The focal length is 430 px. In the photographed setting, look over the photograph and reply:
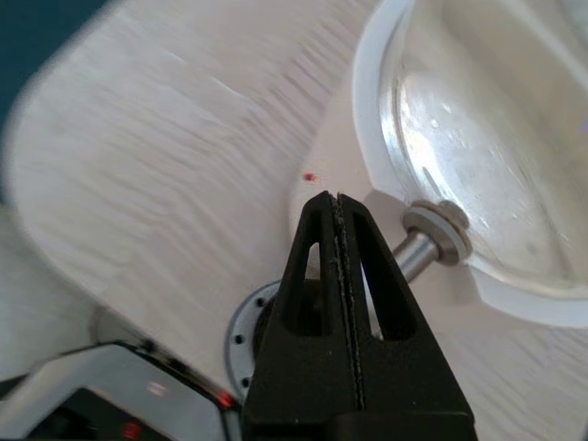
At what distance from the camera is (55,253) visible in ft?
1.27

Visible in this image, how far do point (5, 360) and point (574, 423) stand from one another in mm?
1169

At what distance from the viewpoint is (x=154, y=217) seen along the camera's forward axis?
404 mm

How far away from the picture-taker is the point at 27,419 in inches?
31.28

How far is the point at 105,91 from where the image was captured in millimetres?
424

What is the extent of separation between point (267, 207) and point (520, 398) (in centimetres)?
31.0

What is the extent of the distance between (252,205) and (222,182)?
0.123 feet

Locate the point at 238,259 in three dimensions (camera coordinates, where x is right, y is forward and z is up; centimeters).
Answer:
(-5.2, 40.3, -3.7)

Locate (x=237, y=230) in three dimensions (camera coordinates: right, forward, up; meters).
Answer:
(-0.054, 0.409, -0.009)

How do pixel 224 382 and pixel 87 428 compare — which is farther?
pixel 87 428

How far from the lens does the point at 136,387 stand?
82.6 centimetres

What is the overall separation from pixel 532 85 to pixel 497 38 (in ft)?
0.09

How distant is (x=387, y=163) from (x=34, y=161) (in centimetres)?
35.4

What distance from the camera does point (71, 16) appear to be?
30.44 inches

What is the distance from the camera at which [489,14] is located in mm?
199

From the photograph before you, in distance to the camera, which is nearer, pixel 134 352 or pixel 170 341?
pixel 170 341

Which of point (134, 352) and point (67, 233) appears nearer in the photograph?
point (67, 233)

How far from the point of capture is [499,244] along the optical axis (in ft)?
0.62

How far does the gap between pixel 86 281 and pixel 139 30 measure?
0.26 m

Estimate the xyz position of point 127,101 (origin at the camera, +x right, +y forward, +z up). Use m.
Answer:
(-0.165, 0.425, 0.117)

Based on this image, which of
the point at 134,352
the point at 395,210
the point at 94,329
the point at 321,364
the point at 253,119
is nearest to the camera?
the point at 321,364

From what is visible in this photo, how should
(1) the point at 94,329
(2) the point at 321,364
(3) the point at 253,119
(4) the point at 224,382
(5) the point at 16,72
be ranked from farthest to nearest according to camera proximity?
(1) the point at 94,329 > (5) the point at 16,72 > (3) the point at 253,119 > (4) the point at 224,382 > (2) the point at 321,364

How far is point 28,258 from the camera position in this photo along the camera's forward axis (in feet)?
3.59
